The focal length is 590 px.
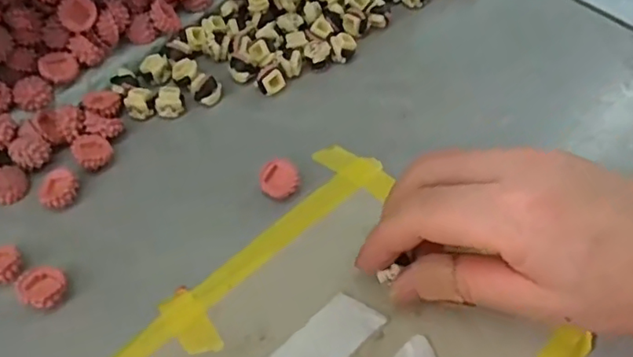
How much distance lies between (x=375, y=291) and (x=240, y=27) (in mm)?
185

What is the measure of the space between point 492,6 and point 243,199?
0.210 m

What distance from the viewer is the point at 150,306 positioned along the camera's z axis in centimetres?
26.4

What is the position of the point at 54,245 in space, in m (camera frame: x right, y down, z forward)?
(-0.126, 0.032, 0.283)

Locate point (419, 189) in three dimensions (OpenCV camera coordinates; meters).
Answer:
(0.040, 0.004, 0.230)

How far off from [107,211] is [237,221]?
66mm

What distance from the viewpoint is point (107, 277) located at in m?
0.273

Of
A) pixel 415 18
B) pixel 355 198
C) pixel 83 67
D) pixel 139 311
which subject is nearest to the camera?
pixel 139 311

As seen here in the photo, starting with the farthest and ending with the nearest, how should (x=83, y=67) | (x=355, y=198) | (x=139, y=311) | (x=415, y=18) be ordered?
1. (x=415, y=18)
2. (x=83, y=67)
3. (x=355, y=198)
4. (x=139, y=311)

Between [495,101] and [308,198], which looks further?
[495,101]

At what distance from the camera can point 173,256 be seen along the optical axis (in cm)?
28.0

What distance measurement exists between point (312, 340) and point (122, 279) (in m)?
0.094

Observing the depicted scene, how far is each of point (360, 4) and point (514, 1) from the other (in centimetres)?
10.3

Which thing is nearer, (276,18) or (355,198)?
(355,198)

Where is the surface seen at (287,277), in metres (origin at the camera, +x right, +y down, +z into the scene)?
(-0.013, 0.046, 0.270)

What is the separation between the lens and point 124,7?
33.9cm

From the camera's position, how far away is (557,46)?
36.0cm

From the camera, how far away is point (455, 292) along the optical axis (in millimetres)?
236

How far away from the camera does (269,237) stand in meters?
0.283

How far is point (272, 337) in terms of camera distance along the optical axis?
25.5cm

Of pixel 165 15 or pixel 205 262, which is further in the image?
pixel 165 15

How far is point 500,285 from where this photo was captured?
226mm

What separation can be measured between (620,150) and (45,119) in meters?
0.306
